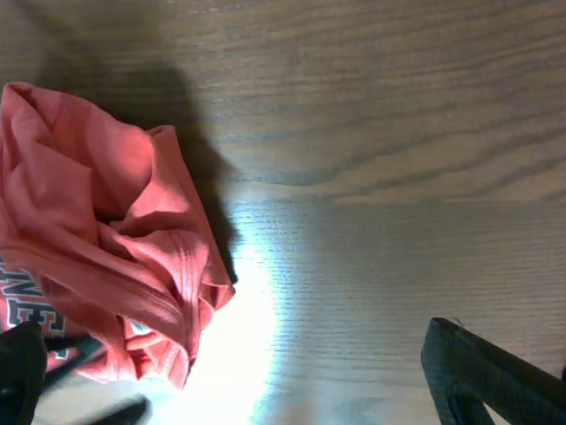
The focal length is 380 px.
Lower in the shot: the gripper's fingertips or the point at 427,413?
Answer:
The point at 427,413
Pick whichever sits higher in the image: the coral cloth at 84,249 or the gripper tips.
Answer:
The coral cloth at 84,249
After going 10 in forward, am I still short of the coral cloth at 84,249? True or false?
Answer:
False
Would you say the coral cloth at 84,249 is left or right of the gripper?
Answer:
left
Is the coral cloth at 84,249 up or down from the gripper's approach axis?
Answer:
Down
